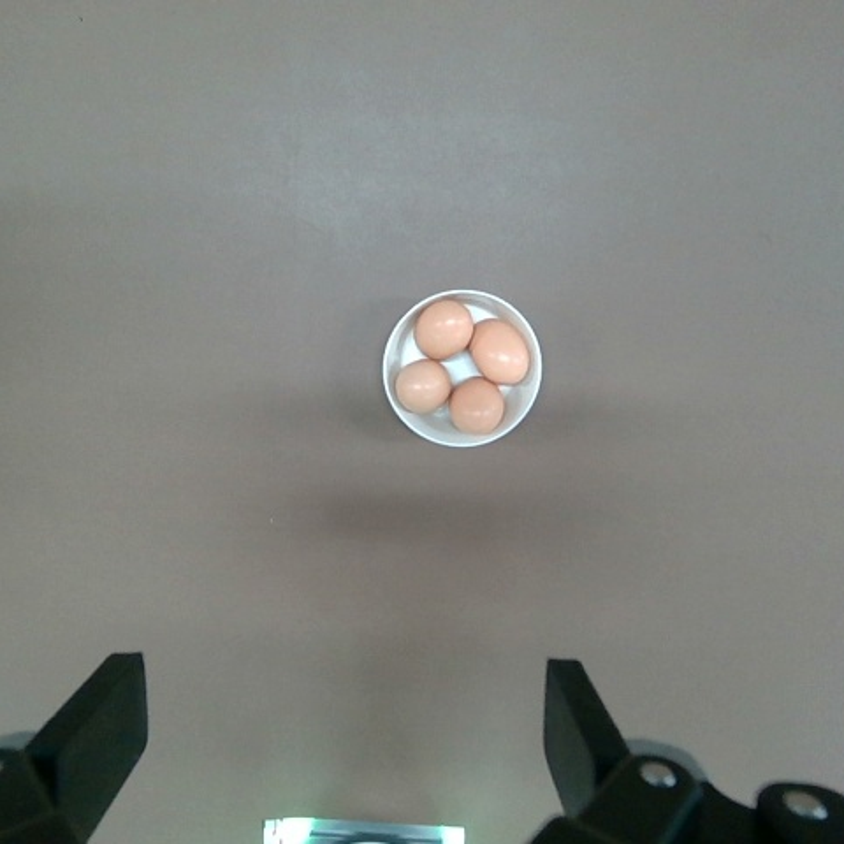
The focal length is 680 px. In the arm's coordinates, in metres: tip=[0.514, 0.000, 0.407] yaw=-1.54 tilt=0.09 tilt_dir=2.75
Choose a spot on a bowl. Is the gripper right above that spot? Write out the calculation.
Bowl: at (433, 426)
Where the gripper would land: (395, 405)
Offset right in the picture ~ 0.029 m
Offset up in the picture ~ -0.017 m
Picture right, in the arm's axes = (cos(yaw), sin(yaw)) = (cos(-1.54), sin(-1.54)) = (0.031, -1.000)
Picture up, in the arm's axes = (-sin(yaw), cos(yaw)) = (1.000, 0.031)
Move = offset right * picture right + offset up * picture up = 0.029 * (0.031, -1.000) + (-0.017) * (1.000, 0.031) = (-0.016, -0.030) m
Target = tip + move = (0.514, 0.000) + (-0.016, -0.030) = (0.498, -0.030) m
Distance to move = sqrt((-0.016)**2 + (-0.030)**2) = 0.034 m
Lined up (within 0.02 m)? 0.034 >= 0.02, so no
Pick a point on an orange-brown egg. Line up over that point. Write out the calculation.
Orange-brown egg: at (475, 400)
Where the gripper would land: (395, 405)
Offset right in the picture ~ 0.061 m
Offset up in the picture ~ 0.006 m
Picture right, in the arm's axes = (cos(yaw), sin(yaw)) = (cos(-1.54), sin(-1.54)) = (0.031, -1.000)
Picture up, in the arm's axes = (-sin(yaw), cos(yaw)) = (1.000, 0.031)
Move = offset right * picture right + offset up * picture up = 0.061 * (0.031, -1.000) + 0.006 * (1.000, 0.031) = (0.008, -0.061) m
Target = tip + move = (0.514, 0.000) + (0.008, -0.061) = (0.522, -0.061) m
Distance to move = sqrt(0.008**2 + (-0.061)**2) = 0.062 m
Lined up to begin with (within 0.02 m)? 0.062 >= 0.02, so no
